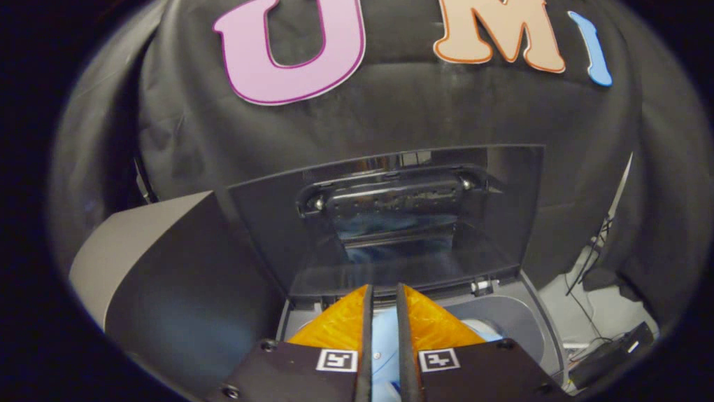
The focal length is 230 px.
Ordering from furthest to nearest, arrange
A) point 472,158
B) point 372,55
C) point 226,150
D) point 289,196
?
point 226,150, point 372,55, point 289,196, point 472,158

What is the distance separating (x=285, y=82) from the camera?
0.329 metres

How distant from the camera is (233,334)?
189 millimetres

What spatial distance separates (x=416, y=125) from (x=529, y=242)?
27.7cm

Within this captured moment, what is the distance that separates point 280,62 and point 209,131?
23.2cm

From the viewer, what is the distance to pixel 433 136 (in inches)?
14.49

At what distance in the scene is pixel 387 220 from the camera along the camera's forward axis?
8.90 inches

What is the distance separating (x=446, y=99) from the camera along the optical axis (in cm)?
32.4

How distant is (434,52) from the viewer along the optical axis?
0.274 metres

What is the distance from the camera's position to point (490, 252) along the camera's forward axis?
252 mm

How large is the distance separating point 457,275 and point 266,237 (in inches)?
9.76

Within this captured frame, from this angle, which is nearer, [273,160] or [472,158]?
[472,158]

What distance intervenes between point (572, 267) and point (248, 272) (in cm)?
112.2

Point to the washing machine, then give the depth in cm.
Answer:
[517,316], 22.0 cm

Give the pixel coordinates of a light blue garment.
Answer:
[383, 358]

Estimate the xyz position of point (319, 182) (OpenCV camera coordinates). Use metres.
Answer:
(-0.036, -0.020, 0.212)

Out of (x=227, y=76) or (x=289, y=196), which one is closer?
(x=289, y=196)

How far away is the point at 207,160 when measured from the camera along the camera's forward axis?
443 millimetres

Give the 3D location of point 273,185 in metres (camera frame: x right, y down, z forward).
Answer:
(-0.082, -0.017, 0.213)
